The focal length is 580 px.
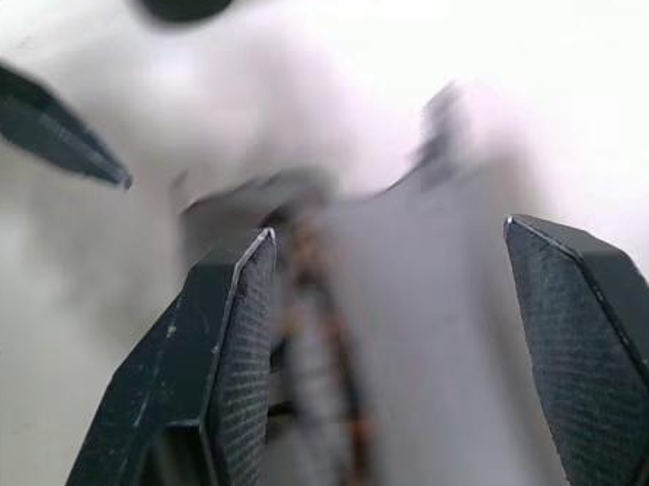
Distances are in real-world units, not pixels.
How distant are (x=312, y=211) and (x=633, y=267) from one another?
0.487 feet

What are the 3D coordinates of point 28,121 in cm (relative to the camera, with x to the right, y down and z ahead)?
(-8.8, -3.6, 16.9)

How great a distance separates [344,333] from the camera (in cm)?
18.6

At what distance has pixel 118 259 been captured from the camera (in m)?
0.22

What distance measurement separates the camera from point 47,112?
164mm

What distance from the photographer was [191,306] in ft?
0.24

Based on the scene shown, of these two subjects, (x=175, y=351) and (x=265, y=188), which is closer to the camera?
(x=175, y=351)

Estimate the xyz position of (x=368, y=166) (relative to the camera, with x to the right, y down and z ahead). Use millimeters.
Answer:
(17, -30, 220)

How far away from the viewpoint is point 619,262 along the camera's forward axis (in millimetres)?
74

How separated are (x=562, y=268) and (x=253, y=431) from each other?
1.88 inches

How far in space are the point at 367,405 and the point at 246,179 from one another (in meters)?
0.10

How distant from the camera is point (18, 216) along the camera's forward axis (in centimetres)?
24.5

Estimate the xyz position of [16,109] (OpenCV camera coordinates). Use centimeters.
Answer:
(-9.1, -4.0, 16.9)

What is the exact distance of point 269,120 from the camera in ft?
0.81

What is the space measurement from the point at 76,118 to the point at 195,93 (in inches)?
4.09

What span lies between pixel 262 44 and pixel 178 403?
24.2 centimetres

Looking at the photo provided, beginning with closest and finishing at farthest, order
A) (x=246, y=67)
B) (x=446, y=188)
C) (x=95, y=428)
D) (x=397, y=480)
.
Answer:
(x=95, y=428)
(x=397, y=480)
(x=446, y=188)
(x=246, y=67)

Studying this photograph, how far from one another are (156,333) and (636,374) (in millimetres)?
55

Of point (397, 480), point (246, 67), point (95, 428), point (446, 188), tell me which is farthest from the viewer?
point (246, 67)

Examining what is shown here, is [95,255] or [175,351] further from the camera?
[95,255]

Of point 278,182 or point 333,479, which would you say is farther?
point 278,182

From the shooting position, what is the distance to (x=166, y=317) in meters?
0.07

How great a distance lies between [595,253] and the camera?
0.250ft
